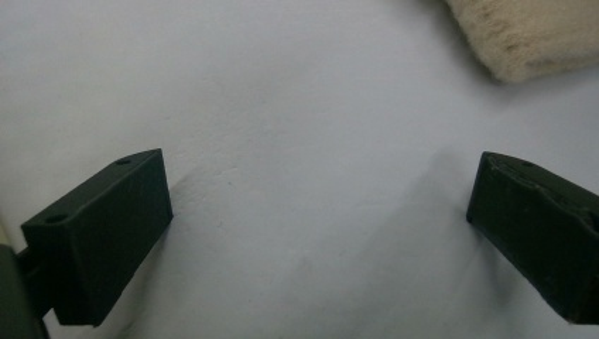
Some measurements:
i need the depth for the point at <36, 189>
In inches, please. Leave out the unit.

4

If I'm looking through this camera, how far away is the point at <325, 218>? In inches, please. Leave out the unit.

4

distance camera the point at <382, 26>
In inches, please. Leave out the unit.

5

